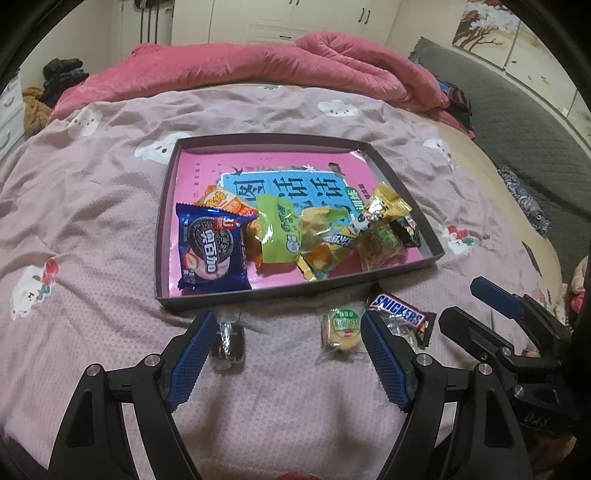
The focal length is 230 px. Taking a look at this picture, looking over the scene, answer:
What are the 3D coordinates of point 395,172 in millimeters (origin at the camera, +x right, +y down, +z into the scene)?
(172, -131, 330)

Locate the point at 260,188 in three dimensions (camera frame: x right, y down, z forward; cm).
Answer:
(-3.7, -7.7, 26.5)

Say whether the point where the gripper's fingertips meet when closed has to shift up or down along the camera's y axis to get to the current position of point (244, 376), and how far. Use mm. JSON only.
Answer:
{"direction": "down", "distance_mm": 60}

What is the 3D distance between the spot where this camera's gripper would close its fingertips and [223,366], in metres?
0.07

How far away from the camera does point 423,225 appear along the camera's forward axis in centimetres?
25.9

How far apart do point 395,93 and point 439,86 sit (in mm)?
550

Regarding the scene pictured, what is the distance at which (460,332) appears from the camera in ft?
0.33

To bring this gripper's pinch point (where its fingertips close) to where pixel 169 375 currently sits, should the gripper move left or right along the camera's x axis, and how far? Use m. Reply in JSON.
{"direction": "left", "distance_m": 0.043}

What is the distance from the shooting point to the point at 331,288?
20.2cm

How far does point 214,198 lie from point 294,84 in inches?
24.59

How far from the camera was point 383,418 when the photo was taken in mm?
144

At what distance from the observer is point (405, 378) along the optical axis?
0.06 m

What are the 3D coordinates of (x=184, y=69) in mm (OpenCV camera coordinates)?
(-286, -493, 415)

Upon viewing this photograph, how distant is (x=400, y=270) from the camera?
219 millimetres

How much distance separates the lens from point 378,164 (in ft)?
1.07

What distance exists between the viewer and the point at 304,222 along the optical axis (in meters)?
0.21

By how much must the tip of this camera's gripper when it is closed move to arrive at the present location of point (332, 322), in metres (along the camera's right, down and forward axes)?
(0.034, 0.022, 0.047)

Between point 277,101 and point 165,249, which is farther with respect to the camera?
point 277,101

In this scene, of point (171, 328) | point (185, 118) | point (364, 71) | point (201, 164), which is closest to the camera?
point (171, 328)

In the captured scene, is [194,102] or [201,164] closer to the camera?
[201,164]

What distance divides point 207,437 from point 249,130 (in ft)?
1.26

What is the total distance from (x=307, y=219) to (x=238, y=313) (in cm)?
10.6

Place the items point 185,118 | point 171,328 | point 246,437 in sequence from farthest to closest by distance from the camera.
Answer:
point 185,118 > point 171,328 > point 246,437

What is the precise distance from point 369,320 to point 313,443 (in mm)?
118

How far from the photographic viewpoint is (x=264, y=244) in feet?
0.65

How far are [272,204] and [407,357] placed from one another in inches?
7.33

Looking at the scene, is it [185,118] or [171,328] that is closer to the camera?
[171,328]
